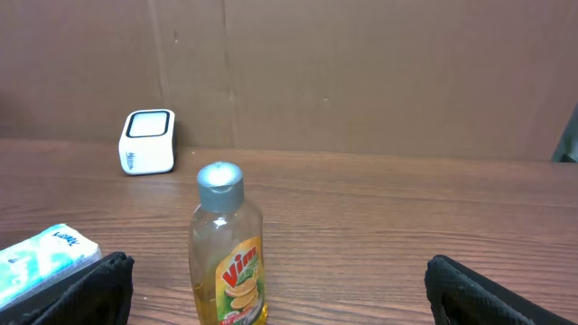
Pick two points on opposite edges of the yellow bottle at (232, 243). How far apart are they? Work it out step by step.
Actual size ≈ 5.4 cm
Endpoints: (188, 246), (261, 242)
Size in pixels = √((261 − 188)² + (246 − 242)²) = 73 px
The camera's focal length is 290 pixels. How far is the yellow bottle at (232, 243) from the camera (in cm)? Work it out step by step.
Distance from the camera = focal length × actual size / size in pixels = 290 × 5.4 / 73 = 21.5 cm
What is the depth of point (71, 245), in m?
0.21
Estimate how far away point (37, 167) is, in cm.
55.4
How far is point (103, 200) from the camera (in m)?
0.45
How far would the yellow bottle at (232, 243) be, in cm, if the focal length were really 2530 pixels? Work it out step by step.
Distance from the camera = focal length × actual size / size in pixels = 2530 × 5.4 / 73 = 187.2 cm
